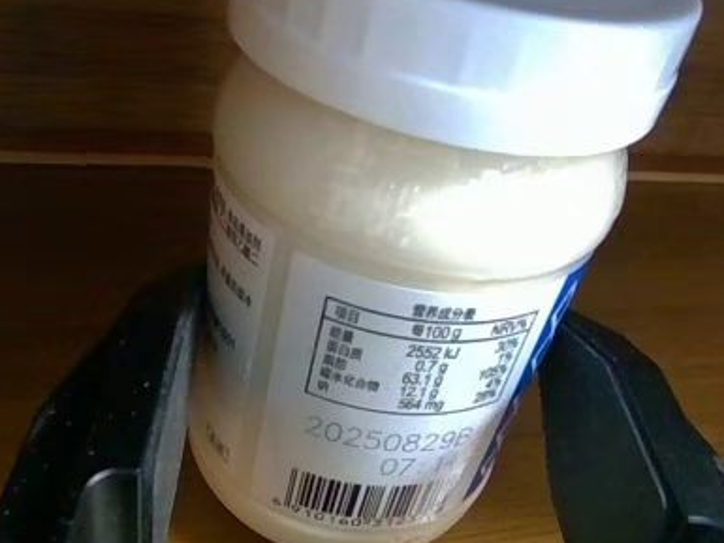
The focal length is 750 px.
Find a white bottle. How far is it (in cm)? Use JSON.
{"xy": [454, 66], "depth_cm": 6.7}
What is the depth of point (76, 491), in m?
0.066
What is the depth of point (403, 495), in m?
0.101
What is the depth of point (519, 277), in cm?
8.2
